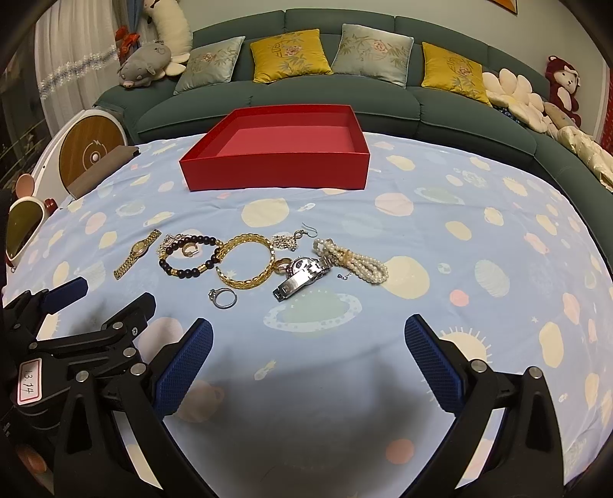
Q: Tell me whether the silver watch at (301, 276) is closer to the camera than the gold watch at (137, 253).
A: yep
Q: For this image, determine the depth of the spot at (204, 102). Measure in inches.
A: That's 33.9 inches.
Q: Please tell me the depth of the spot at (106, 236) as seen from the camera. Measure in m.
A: Its depth is about 0.245 metres.
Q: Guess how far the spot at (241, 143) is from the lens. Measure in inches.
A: About 15.3 inches from the camera.
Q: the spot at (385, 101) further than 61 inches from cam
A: nope
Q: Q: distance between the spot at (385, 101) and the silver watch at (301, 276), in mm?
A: They're about 894 millimetres apart.
